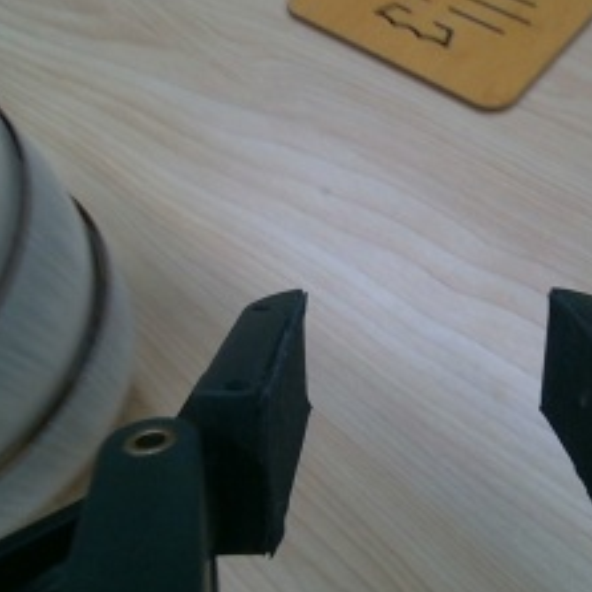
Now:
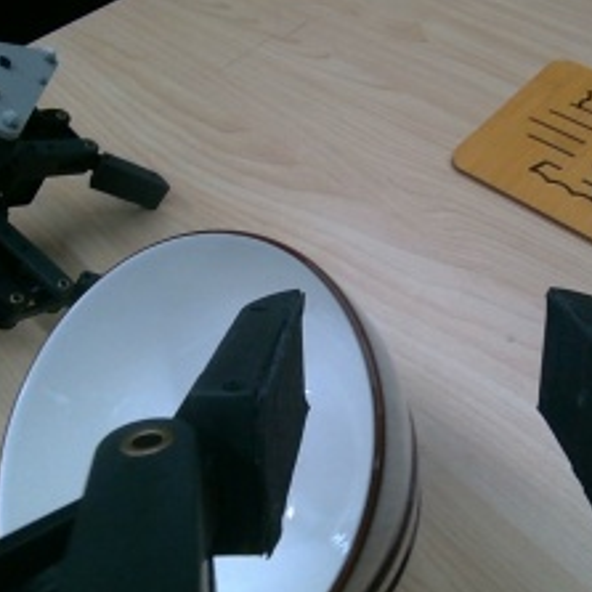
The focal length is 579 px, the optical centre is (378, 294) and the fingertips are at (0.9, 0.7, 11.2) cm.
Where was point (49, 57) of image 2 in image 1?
out of view
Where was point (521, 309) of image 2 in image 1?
[344, 159]
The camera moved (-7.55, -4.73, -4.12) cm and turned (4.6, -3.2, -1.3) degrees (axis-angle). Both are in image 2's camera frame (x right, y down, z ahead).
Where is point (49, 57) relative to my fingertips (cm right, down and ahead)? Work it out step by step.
Match in image 1: out of view, so can't triangulate
Depth ≈ 25.5 cm
Right of the camera ≈ -14.7 cm
Down from the camera ≈ -10.6 cm
Offset = (right, down, depth) - fingertips = (-14.7, -10.6, 25.5) - (0.9, 0.7, 11.2) = (-15.6, -11.3, 14.3) cm
If I closed now, would that point be between the fingertips? no
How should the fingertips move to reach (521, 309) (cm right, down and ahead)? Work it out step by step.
Match in image 1: (344, 159)
Lens distortion: small
Corrected for the turn = (344, 159) rotated by (-4.6, 3.2, 1.3) degrees = (379, 207)
Shift in x = 379 - 521 = -142 px
Pixels from centre = 379 - 378 = 1 px
Depth = (focal length × move right - pixels from centre × move ahead) / shift = (579 × (-7.55) - 1 × (-4.12)) / (-142) = (-4371.45 - (-4.12)) / (-142) = -4367.33 / (-142) = 30.8 cm
Right of the camera = (x - centre x) × depth / focal length = (521 - 378) × 30.8 / 579 = 7.6 cm
Down from the camera = (y - centre y) × depth / focal length = (309 - 294) × 30.8 / 579 = 0.8 cm
Offset = (right, down, depth) - fingertips = (7.6, 0.8, 30.8) - (0.9, 0.7, 11.2) = (6.7, 0.1, 19.6) cm
If I closed now, would that point be between the fingertips? no
